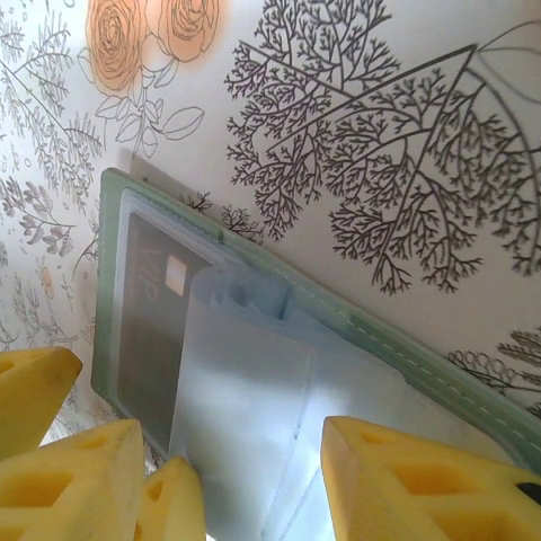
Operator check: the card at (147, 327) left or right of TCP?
left
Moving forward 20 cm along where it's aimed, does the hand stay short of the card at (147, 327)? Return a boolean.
false
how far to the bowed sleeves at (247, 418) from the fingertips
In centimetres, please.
2.0
